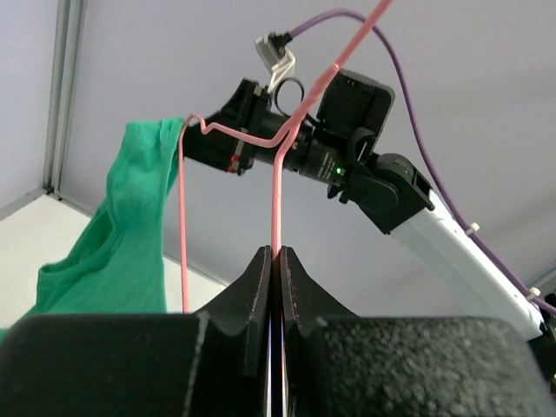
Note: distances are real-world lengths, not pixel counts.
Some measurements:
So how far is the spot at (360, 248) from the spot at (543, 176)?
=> 13.9 inches
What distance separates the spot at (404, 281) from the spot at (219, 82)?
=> 22.5 inches
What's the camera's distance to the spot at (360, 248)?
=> 29.2 inches
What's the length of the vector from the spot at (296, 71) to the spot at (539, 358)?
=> 20.3 inches
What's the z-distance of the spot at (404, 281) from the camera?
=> 30.1 inches
